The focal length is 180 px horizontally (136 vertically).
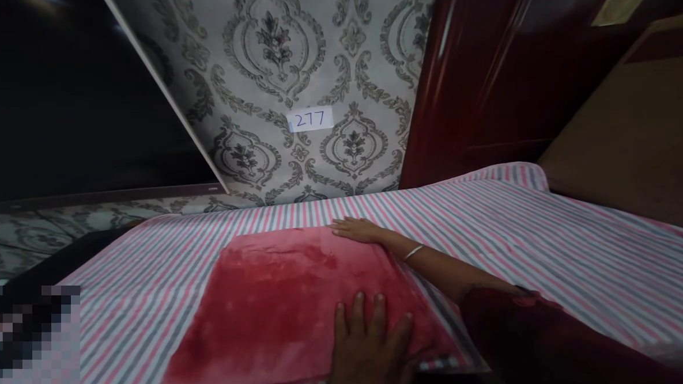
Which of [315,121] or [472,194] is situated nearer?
[315,121]

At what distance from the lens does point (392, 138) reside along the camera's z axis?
2.048 feet

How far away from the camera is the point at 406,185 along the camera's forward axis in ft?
2.433

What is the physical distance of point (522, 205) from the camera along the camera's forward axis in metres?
0.629

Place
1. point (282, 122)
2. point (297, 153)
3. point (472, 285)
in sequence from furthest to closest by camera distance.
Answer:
point (297, 153) → point (282, 122) → point (472, 285)

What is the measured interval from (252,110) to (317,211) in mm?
427

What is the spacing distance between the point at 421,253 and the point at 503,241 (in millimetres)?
284

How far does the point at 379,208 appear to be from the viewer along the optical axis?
0.619 meters

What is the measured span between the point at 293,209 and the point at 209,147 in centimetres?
35.8

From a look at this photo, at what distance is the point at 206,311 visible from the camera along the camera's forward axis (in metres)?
0.262

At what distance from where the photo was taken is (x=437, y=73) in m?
0.504

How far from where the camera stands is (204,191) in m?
0.608

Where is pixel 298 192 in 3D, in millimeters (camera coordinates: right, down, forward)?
(-165, 4, 693)

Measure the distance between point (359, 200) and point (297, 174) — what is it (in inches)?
9.78

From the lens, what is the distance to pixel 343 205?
0.639m

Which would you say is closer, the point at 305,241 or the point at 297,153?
the point at 305,241

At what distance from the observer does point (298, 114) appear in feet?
1.689

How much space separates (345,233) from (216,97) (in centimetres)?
54.9

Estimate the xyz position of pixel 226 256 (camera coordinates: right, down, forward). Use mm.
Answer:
(-242, 177, 358)

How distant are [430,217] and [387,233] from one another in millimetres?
226

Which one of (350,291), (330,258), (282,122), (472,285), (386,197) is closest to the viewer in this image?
(472,285)

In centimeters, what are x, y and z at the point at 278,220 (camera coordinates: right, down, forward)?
(-20.4, 12.0, 57.4)

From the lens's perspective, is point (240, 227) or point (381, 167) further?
point (381, 167)
